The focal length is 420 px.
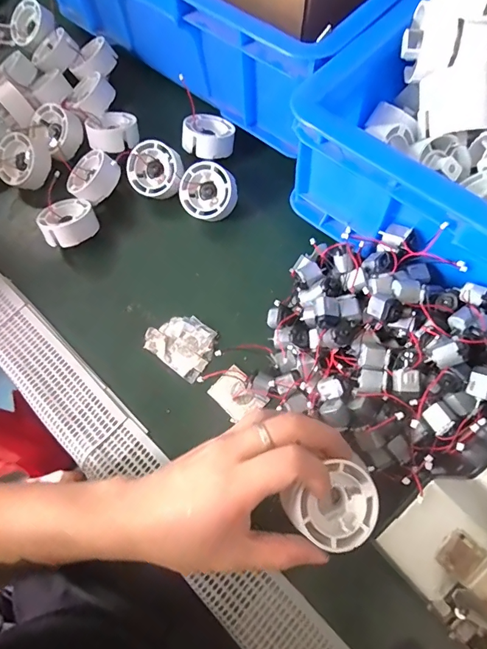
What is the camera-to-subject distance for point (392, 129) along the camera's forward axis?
32.4 centimetres

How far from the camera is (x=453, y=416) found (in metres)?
0.30

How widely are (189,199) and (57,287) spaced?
0.17m

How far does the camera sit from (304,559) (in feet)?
0.85

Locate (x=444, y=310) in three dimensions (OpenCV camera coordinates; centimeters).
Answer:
(15.3, -1.1, 32.3)

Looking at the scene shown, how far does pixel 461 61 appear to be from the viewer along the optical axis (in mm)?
315

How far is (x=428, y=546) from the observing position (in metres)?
0.27

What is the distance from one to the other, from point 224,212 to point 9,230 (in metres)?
0.25

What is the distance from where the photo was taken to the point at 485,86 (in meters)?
0.32

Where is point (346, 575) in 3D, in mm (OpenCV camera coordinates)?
(99, 242, 409)

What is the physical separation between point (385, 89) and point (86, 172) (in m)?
0.31

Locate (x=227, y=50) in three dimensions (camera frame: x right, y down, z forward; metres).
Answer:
(-0.014, -0.252, 0.390)

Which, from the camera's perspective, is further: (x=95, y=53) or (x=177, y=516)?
(x=95, y=53)

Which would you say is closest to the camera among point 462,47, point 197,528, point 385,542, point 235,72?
point 197,528

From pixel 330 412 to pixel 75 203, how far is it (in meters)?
0.33

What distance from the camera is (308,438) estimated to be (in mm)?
263

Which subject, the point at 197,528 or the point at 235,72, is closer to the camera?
the point at 197,528

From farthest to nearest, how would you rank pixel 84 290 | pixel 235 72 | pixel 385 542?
pixel 84 290
pixel 235 72
pixel 385 542

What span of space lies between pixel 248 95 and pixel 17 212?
283mm

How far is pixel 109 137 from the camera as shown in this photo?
1.463 feet

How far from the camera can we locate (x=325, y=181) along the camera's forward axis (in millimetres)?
387

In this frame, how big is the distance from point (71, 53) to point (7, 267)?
0.26 m
